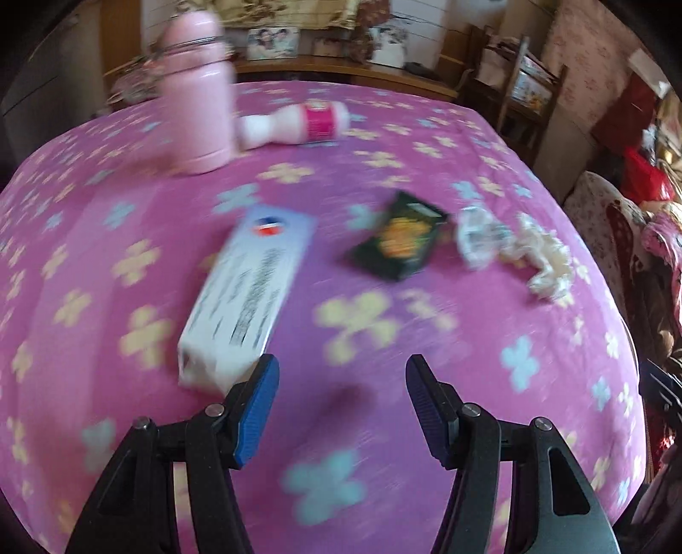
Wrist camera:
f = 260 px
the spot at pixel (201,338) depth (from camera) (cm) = 11
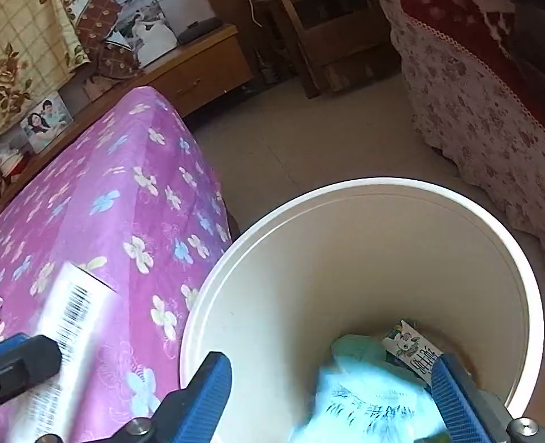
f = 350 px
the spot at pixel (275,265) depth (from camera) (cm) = 33
